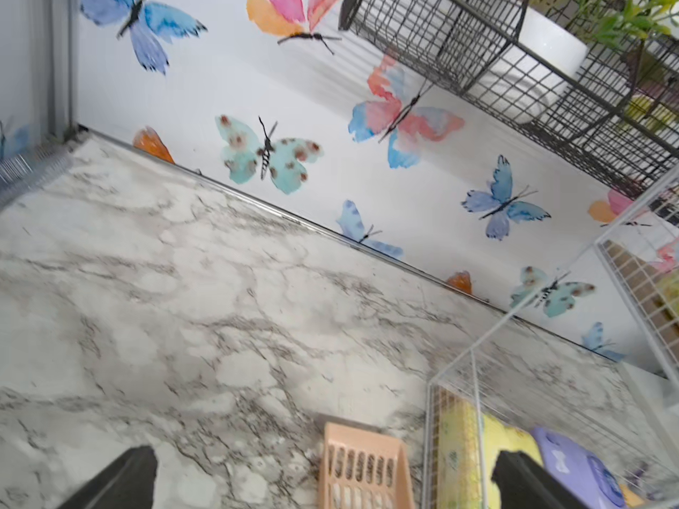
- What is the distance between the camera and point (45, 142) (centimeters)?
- approx. 42.5 cm
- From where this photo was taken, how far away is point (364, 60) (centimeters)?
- approx. 43.7 cm
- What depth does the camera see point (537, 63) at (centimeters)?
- approx. 28.0 cm
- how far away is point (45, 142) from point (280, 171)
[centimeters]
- approx. 28.8 cm
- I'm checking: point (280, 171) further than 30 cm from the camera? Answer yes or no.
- yes
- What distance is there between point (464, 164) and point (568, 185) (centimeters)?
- approx. 16.4 cm
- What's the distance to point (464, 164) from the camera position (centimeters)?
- approx. 52.7 cm
